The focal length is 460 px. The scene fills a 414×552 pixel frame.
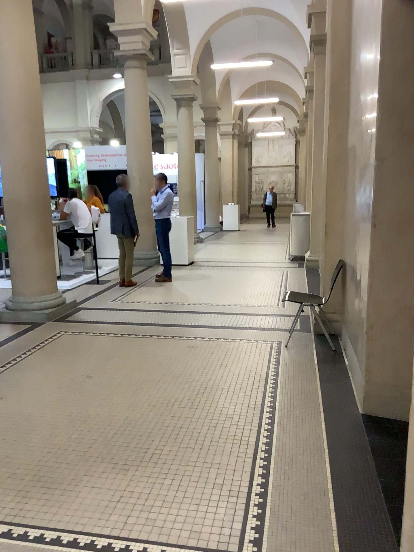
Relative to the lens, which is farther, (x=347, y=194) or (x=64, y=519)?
(x=347, y=194)

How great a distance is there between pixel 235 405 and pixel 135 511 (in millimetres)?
1201

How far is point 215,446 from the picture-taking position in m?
2.72

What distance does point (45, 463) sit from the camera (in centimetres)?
259

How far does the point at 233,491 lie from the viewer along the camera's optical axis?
7.58 ft

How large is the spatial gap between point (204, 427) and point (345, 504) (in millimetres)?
1015

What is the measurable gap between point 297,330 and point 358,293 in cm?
103

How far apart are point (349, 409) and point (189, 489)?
4.34ft

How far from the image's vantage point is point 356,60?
3654mm

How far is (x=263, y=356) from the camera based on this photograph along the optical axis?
13.8 ft

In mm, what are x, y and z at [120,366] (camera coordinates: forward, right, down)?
(3998, -759, 803)

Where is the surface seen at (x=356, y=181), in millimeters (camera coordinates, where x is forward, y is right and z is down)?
(4102, 1322, -833)

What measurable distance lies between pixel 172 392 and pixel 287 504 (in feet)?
4.70

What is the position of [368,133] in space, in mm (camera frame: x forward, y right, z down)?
(3848, 1349, -1179)

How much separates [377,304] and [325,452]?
995mm

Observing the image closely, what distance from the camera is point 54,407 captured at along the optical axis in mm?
3260

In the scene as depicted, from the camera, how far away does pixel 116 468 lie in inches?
99.6

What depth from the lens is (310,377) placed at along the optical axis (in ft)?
12.1

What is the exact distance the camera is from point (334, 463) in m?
2.52
